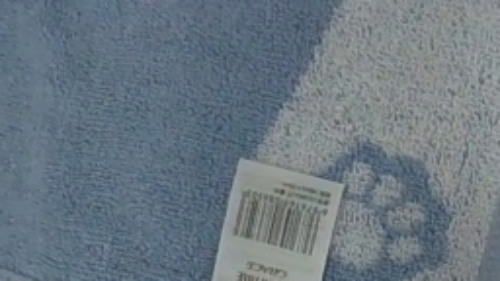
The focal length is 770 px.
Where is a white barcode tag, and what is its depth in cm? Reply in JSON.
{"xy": [280, 213], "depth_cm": 21.5}
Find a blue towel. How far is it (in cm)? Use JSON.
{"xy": [32, 10], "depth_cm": 22.8}
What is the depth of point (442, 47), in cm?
20.0
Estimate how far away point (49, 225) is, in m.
0.235
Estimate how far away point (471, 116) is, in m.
0.199
